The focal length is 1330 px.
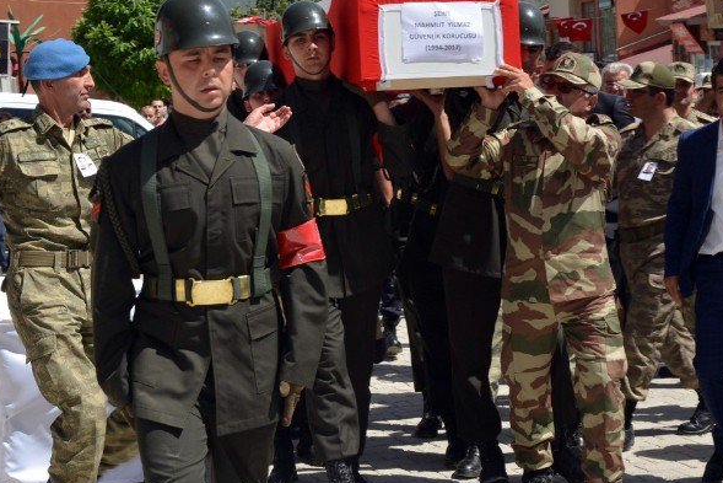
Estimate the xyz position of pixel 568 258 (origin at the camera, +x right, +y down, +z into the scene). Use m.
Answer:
(0.95, 0.08, 6.06)

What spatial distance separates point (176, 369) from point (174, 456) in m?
0.26

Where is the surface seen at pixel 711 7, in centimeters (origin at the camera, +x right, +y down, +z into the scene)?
(1069, -712, 4023)

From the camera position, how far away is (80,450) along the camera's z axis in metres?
5.55

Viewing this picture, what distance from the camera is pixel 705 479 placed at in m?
6.63

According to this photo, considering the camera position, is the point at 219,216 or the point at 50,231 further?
the point at 50,231

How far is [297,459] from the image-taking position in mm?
7459

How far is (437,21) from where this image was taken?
584 centimetres

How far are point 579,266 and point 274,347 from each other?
2.22 meters

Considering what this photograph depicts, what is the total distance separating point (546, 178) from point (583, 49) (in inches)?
2030

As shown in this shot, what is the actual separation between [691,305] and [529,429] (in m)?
1.75

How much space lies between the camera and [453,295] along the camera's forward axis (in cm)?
662

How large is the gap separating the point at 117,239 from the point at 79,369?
64.5 inches

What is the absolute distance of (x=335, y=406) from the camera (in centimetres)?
611

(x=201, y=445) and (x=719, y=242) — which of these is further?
(x=719, y=242)

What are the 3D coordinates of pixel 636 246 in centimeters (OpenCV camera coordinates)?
(156, 3, 749)

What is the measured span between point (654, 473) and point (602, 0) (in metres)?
50.1

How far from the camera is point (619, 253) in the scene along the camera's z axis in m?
7.83

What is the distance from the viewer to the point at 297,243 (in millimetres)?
4279

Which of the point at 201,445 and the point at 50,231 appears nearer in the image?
the point at 201,445

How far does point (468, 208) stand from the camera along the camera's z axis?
257 inches
